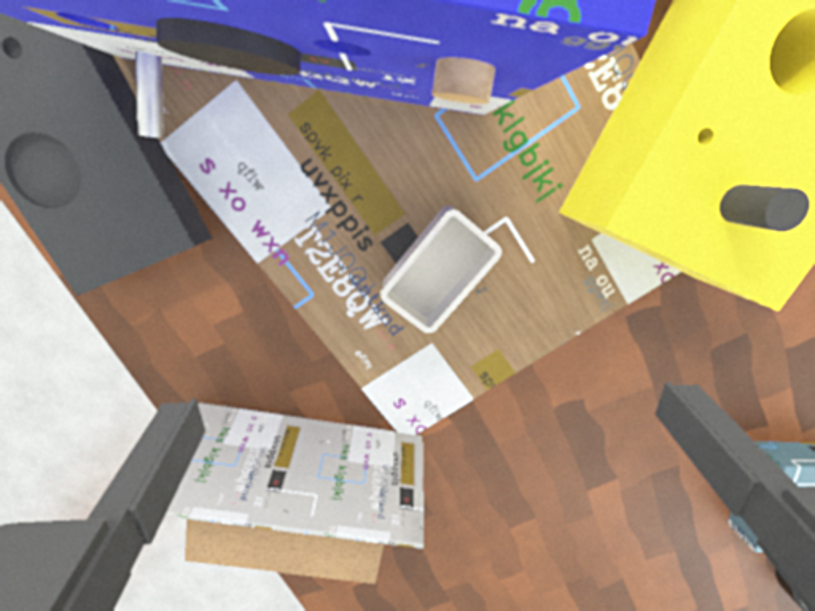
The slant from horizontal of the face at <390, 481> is 77 degrees.
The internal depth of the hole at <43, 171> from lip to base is 0.5 cm.
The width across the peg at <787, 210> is 1.9 cm.
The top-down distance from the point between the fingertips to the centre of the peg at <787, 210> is 16.6 cm.
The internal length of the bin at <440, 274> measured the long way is 6.5 cm.
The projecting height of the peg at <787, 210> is 3.0 cm.
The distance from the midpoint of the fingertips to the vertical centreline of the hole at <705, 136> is 15.4 cm.
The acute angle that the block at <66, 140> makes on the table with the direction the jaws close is 69 degrees.
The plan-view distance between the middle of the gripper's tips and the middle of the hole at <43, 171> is 21.0 cm.
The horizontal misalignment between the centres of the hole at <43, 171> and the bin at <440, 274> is 23.1 cm.
